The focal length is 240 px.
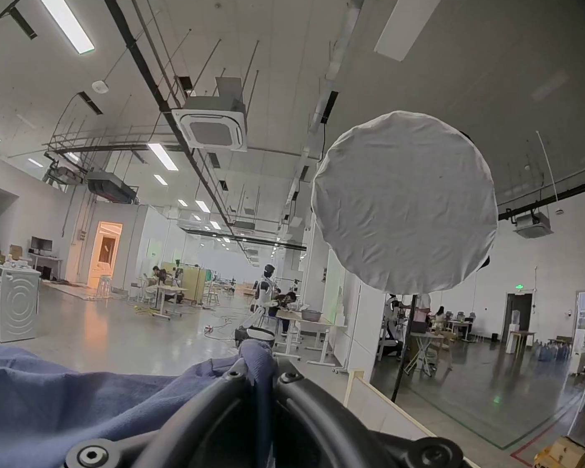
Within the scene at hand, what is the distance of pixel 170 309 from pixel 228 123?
5.081 metres

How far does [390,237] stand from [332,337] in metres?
3.866

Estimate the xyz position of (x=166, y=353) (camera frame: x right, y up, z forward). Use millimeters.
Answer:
(-1761, -1672, 2698)

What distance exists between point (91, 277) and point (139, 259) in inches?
73.35

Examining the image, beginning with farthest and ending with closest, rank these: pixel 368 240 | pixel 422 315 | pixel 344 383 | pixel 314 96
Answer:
pixel 314 96
pixel 422 315
pixel 344 383
pixel 368 240

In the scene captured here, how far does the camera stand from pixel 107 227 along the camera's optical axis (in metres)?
6.114

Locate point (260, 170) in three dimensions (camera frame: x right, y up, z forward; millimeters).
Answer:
(-1078, 2213, 7932)

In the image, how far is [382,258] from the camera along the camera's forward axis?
1.048 m

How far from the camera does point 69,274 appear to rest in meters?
4.964

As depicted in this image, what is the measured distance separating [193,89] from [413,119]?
5362 millimetres

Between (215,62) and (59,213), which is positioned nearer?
(215,62)

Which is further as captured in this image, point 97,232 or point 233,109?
point 97,232

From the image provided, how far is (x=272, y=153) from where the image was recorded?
23.170 ft

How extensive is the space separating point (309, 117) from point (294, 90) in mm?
903

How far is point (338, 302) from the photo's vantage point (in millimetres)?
3717

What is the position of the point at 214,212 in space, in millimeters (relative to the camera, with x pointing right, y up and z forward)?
(-2727, 809, 8037)

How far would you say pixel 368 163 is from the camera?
894 mm

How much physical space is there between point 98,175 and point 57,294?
3555mm

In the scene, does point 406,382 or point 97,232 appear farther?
point 97,232

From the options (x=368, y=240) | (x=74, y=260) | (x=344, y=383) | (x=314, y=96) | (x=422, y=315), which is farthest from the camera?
(x=74, y=260)

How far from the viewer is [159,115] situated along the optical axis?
200.46 inches

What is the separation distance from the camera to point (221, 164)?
7715mm

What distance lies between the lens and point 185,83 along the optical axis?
170.33 inches
